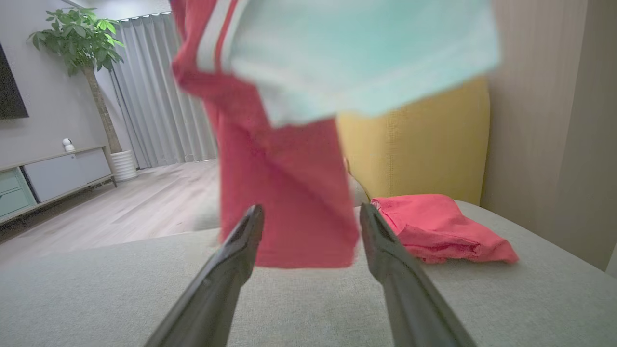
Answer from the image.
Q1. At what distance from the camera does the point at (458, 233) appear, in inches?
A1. 11.8 in

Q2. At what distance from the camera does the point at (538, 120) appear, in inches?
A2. 20.2 in

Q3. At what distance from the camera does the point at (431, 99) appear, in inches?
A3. 22.9 in

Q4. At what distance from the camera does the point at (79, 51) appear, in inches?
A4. 97.4 in

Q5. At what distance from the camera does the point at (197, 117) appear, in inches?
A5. 142.9 in

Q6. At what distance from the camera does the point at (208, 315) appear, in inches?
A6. 2.4 in

